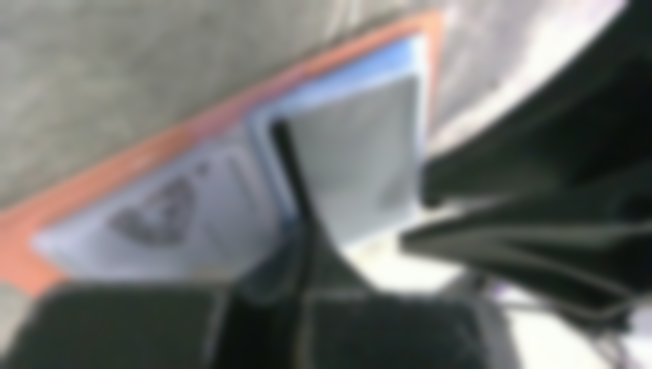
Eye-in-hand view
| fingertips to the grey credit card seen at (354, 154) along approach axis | 0.012 metres. |
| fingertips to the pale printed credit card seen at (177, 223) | 0.062 metres. |
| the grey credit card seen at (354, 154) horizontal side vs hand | Right. |
